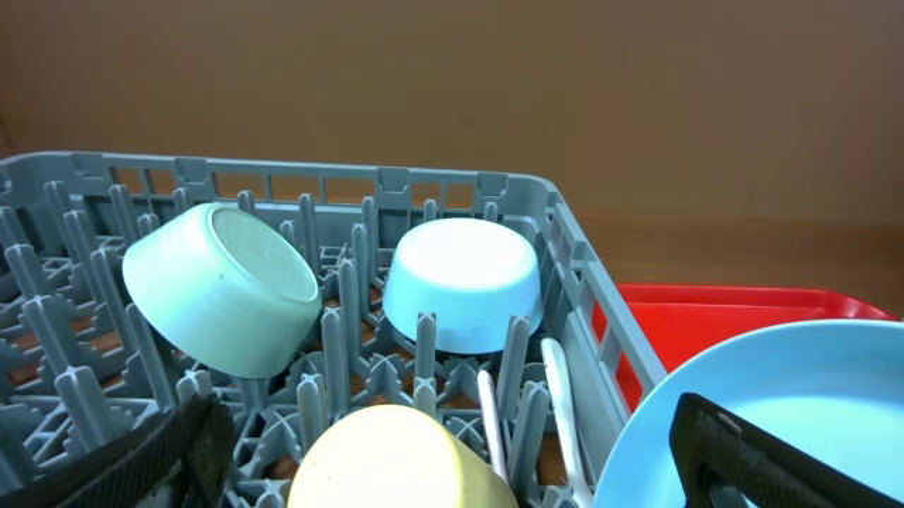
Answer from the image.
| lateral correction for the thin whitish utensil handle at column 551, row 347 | 6.7 cm to the right |
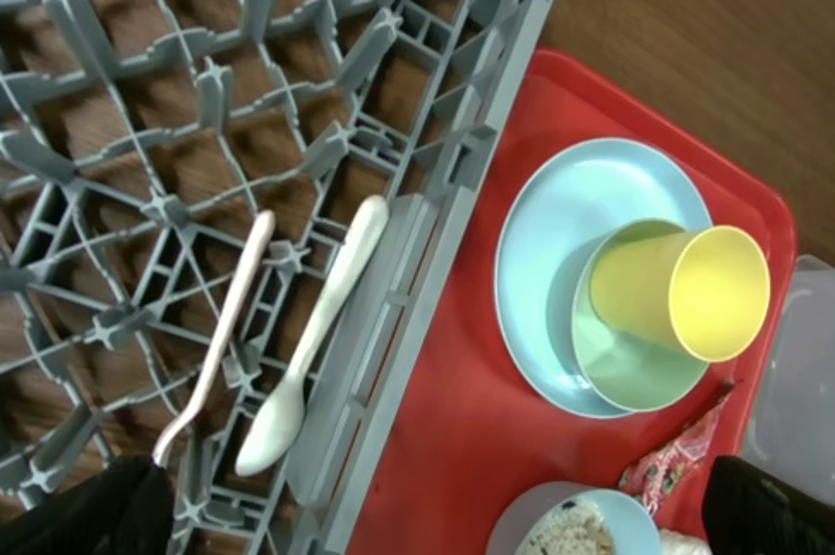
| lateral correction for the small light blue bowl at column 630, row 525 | 12.8 cm to the right |
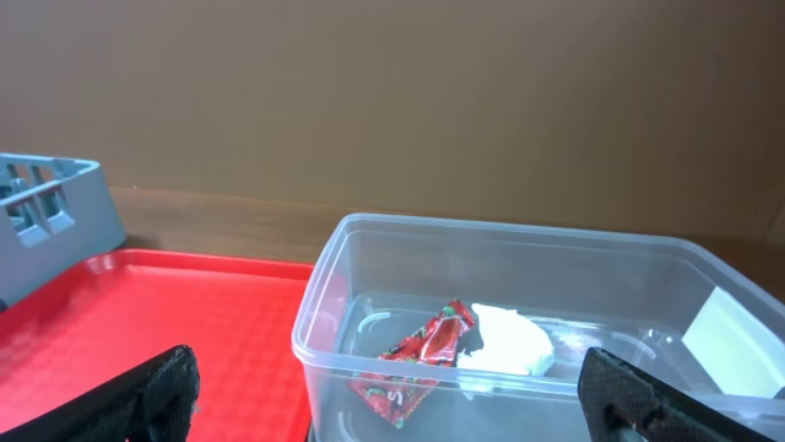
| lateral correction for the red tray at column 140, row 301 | 24.7 cm to the left |
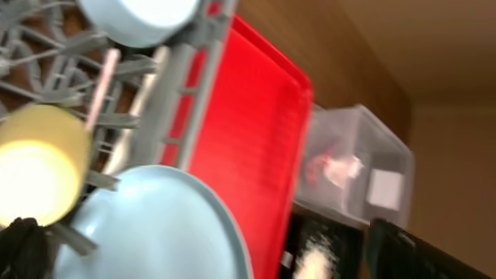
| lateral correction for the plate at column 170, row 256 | 2.9 cm to the left |
